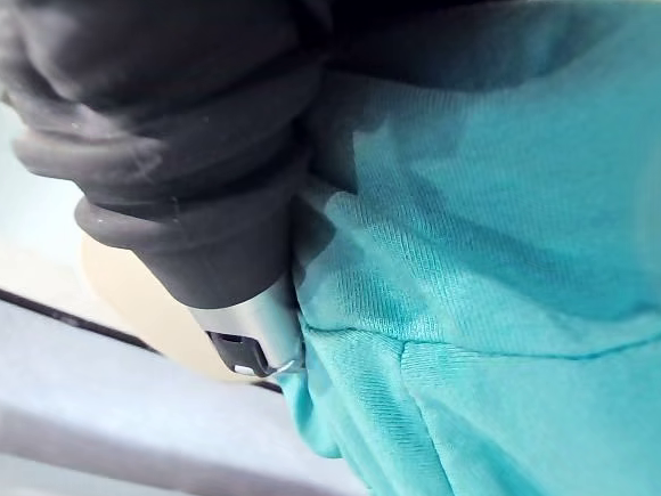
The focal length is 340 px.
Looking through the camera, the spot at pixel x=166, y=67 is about 42 millimetres away.
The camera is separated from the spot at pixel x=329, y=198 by 66 millimetres.
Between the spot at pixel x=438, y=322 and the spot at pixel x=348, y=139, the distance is 37 millimetres.
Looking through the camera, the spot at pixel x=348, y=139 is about 62 millimetres away.
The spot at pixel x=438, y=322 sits 62 millimetres from the camera.
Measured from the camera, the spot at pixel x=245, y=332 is 76 millimetres away.
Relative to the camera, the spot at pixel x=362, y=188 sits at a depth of 63 millimetres.
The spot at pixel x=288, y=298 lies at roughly 79 millimetres from the camera.
